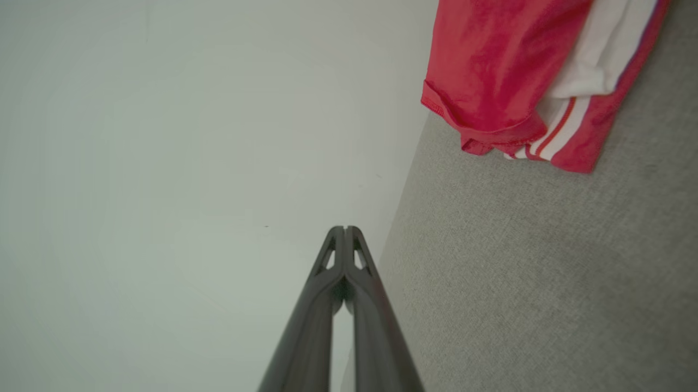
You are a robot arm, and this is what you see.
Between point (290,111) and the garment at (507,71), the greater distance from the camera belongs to point (290,111).
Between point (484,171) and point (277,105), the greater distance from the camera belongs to point (277,105).
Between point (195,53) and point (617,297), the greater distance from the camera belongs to point (195,53).
